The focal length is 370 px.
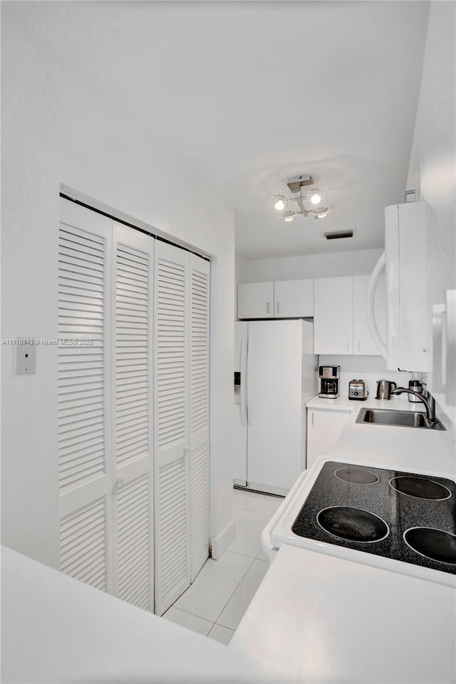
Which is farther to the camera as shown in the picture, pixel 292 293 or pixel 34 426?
pixel 292 293

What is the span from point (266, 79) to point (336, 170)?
91cm

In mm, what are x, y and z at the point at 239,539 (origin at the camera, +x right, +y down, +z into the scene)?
(82, 1466, 2752)

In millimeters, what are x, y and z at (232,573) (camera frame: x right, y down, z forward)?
(29, 1466, 2354)

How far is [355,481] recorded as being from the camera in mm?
1534

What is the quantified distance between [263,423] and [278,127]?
2.54 m

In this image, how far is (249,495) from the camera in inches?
142

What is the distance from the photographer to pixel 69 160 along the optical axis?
4.46ft

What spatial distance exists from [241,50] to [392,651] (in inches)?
66.5

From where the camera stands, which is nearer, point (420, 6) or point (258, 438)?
point (420, 6)

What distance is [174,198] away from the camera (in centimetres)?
201

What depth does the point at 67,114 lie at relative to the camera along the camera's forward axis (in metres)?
1.35

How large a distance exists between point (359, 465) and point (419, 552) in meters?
0.73

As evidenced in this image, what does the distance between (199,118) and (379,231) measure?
221 centimetres

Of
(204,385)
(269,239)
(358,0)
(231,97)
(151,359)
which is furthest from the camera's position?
(269,239)

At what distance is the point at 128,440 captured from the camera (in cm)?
175

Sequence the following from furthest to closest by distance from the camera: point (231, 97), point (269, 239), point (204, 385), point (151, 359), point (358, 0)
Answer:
point (269, 239) > point (204, 385) > point (151, 359) > point (231, 97) > point (358, 0)

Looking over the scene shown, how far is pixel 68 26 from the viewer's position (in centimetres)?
119

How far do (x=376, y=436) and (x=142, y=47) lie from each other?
217 cm

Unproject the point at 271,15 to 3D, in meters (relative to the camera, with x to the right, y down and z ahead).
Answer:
(0.13, -0.99, 1.13)

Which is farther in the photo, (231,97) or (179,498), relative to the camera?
(179,498)

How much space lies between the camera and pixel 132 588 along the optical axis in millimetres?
1749

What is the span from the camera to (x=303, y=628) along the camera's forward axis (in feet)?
2.36
